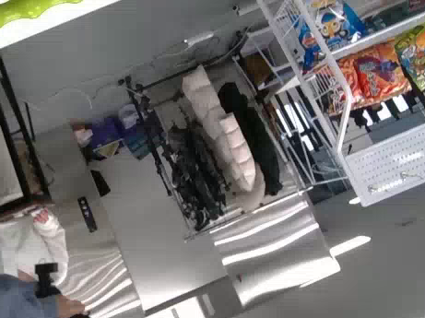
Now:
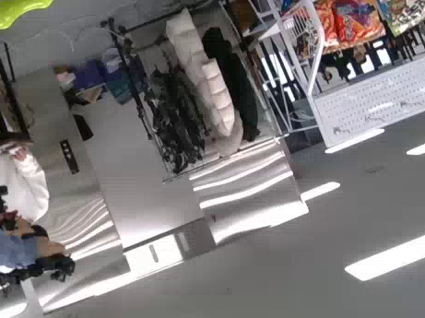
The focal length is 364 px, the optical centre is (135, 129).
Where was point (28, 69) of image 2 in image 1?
[47, 127]
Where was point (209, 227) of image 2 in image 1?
[234, 287]
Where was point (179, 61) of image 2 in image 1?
[196, 116]
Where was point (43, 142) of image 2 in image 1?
[61, 198]
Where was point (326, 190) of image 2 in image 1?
[356, 244]
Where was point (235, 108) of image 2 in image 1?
[255, 162]
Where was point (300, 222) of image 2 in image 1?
[332, 281]
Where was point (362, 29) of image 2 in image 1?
[387, 84]
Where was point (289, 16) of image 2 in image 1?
[311, 74]
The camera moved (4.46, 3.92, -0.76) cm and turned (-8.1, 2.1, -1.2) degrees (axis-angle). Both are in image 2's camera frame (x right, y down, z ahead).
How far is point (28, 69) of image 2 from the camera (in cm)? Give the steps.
In image 1: (47, 127)
Lens distortion: small
Corrected for the turn = (47, 127) rotated by (8.1, -2.1, 1.2) degrees = (32, 73)
Disparity in x = 32 - 28 = 4 px, too small to triangulate
Depth by eye ≈ 360.1 cm
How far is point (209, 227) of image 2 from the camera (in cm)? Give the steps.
In image 1: (234, 287)
Lens distortion: small
Corrected for the turn = (234, 287) rotated by (8.1, -2.1, 1.2) degrees = (213, 230)
Disparity in x = 213 - 209 = 4 px, too small to triangulate
Depth by eye ≈ 370.9 cm
